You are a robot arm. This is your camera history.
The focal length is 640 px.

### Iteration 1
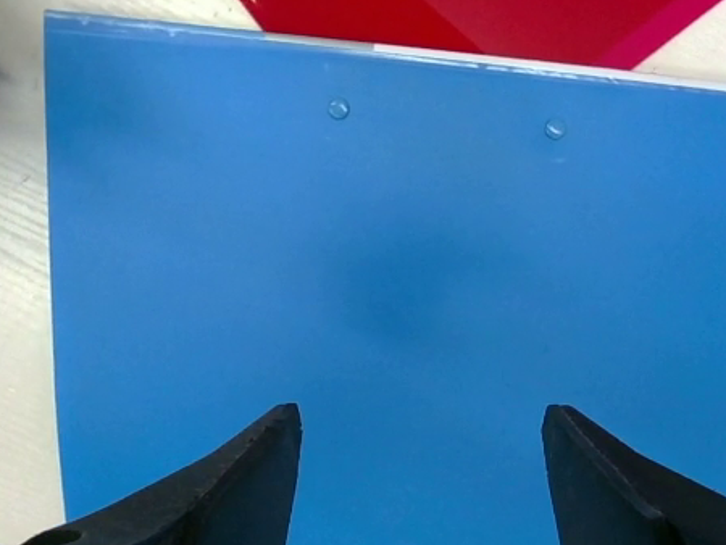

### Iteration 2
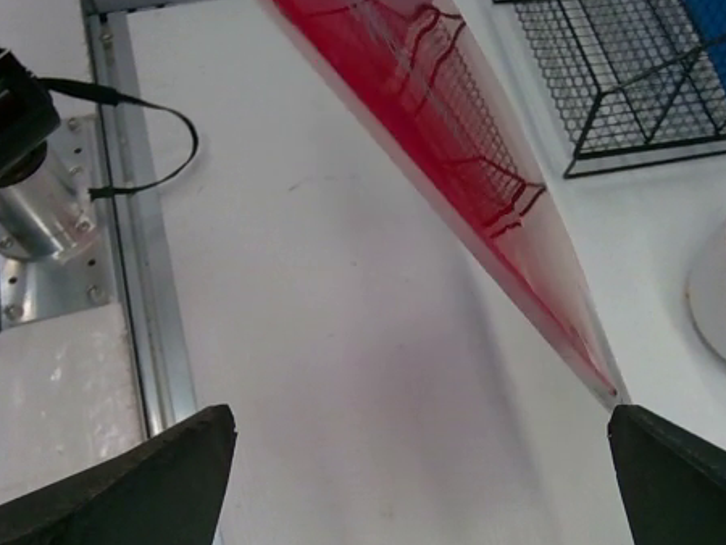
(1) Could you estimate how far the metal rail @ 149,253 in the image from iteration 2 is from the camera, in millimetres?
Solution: 552
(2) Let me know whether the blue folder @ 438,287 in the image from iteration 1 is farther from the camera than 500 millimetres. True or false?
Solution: false
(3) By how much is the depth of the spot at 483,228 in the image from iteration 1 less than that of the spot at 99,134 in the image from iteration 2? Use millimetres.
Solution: 350
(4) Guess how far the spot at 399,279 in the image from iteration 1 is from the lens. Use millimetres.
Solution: 266
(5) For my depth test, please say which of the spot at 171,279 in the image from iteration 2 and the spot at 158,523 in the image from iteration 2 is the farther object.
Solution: spot at 171,279 in the image from iteration 2
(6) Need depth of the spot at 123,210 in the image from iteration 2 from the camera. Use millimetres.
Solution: 573
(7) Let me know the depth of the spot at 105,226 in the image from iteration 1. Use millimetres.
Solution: 265
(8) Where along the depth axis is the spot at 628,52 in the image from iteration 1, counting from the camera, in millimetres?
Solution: 263
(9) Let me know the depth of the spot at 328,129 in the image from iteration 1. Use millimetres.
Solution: 258
